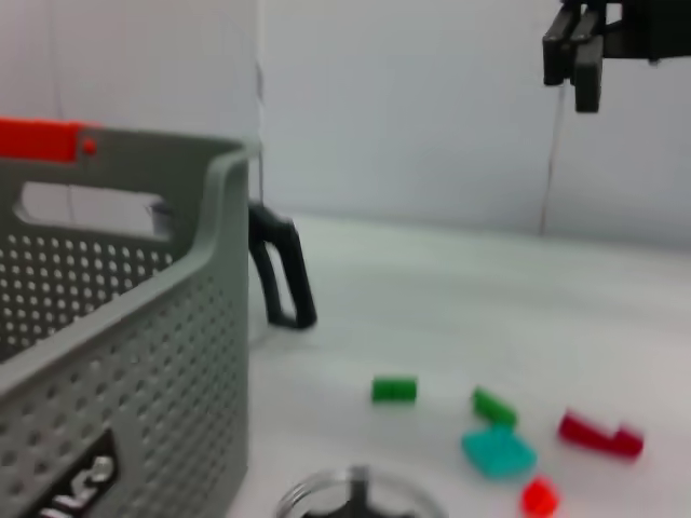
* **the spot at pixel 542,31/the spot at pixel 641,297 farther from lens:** the spot at pixel 542,31
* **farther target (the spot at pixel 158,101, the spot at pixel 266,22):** the spot at pixel 266,22
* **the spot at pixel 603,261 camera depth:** 76.0 cm
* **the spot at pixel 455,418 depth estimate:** 44.6 cm
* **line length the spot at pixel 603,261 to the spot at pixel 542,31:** 28.1 cm
